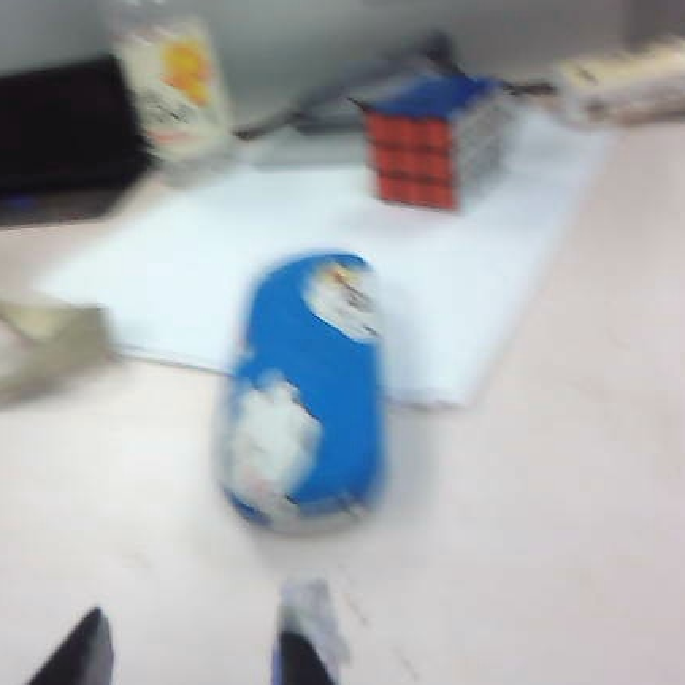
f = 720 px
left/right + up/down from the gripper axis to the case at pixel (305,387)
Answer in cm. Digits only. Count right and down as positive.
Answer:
[+2.3, +7.7]
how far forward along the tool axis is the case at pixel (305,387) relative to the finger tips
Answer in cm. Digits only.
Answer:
16.0
